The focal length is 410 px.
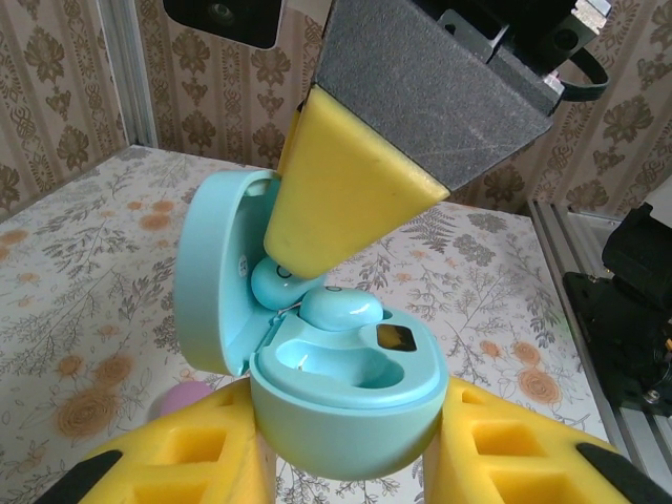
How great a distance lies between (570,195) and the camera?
0.691 meters

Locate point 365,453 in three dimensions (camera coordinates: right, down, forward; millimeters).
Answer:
(4, 33, 67)

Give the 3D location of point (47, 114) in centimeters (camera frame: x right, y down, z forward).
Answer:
(-42.9, -20.3, 59.5)

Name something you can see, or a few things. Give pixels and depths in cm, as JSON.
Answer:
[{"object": "teal charging case", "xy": [347, 399], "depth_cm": 6.5}]

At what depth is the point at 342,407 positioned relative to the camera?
66 millimetres

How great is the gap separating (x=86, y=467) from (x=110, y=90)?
2.646ft

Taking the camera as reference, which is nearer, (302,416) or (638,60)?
(302,416)

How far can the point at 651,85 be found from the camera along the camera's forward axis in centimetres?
57.5

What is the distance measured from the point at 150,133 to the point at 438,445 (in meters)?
0.846

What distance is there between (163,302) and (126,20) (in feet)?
1.709

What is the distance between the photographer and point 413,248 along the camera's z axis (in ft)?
1.832

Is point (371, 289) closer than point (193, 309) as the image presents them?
No

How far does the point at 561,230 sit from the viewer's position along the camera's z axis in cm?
63.8

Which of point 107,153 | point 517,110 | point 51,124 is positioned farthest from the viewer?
point 107,153

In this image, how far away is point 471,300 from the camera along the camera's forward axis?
0.483 m

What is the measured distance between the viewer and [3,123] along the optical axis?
0.532 metres

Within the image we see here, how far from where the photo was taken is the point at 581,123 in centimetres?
62.2

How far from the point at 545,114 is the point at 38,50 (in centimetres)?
70.4
